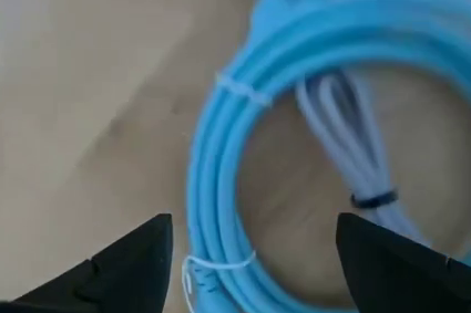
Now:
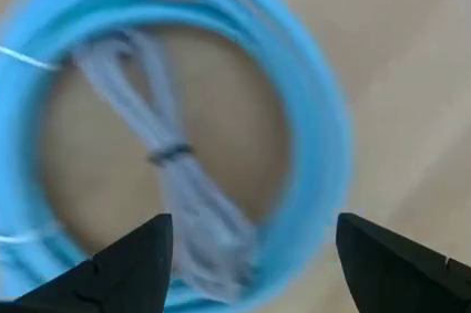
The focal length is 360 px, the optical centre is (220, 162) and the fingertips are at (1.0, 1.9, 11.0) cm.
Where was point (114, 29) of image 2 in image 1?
[333, 69]
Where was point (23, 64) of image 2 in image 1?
[248, 101]
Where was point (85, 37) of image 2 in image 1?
[308, 76]
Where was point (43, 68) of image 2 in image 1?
[263, 106]
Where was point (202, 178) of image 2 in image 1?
[407, 225]
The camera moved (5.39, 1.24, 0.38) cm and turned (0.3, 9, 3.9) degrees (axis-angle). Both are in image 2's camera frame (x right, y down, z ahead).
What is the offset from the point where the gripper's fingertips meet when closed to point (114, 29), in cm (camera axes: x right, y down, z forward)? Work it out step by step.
Same point in image 1: (333, 69)
Lens distortion: small
Without the rotation = (333, 69) rotated by (-0.3, -9, -3.9) degrees = (267, 69)
Parallax in x = 267 − 114 = 153 px
Pixels from centre = 267 − 220 = 47 px
Depth = (focal length × move right − pixels from centre × move ahead) ÷ parallax = (360 × 5.39 − 47 × 0.38) ÷ 153 = (1940.4 − 17.86) ÷ 153 = 1922.54 ÷ 153 = 12.6 cm
Right of the camera = (x − centre x) × depth ÷ focal length = (114 − 220) × 12.6 ÷ 360 = -3.7 cm
Down from the camera = (y − centre y) × depth ÷ focal length = (29 − 162) × 12.6 ÷ 360 = -4.7 cm
Offset = (right, down, depth) − fingertips = (-3.7, -4.7, 12.6) − (1.0, 1.9, 11.0) = (-4.7, -6.6, 1.6) cm
Between the fingers? no
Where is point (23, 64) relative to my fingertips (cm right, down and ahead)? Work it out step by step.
Same point in image 1: (248, 101)
Lens distortion: small
Without the rotation = (248, 101) rotated by (-0.3, -9, -3.9) degrees = (187, 103)
Parallax in x = 187 − 23 = 164 px
Pixels from centre = 187 − 220 = -33 px
Depth = (focal length × move right − pixels from centre × move ahead) ÷ parallax = (360 × 5.39 − (-33) × 0.38) ÷ 164 = (1940.4 − (-12.54)) ÷ 164 = 1952.94 ÷ 164 = 11.9 cm
Right of the camera = (x − centre x) × depth ÷ focal length = (23 − 220) × 11.9 ÷ 360 = -6.5 cm
Down from the camera = (y − centre y) × depth ÷ focal length = (64 − 162) × 11.9 ÷ 360 = -3.2 cm
Offset = (right, down, depth) − fingertips = (-6.5, -3.2, 11.9) − (1.0, 1.9, 11.0) = (-7.5, -5.1, 0.9) cm
Between the fingers? no
